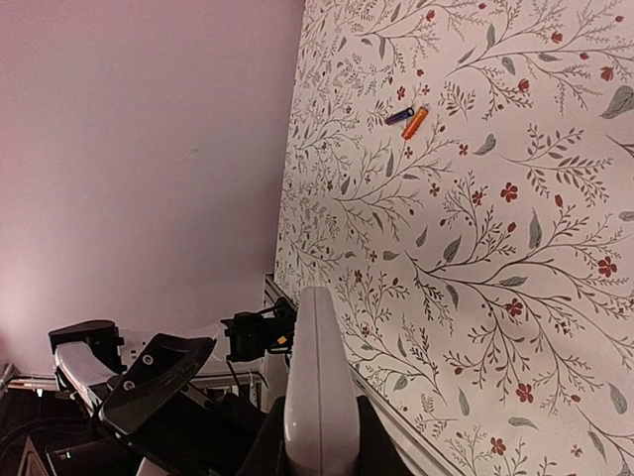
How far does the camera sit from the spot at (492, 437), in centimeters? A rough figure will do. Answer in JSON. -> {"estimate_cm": 24}
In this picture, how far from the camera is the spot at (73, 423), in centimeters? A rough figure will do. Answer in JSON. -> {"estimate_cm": 69}
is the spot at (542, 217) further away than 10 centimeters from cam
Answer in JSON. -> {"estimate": true}
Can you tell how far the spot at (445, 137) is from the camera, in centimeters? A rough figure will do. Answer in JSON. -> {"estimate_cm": 32}
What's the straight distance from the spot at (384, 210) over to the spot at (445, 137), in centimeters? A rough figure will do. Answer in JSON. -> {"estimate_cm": 13}
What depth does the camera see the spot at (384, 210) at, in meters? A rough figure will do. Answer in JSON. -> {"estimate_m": 0.41}
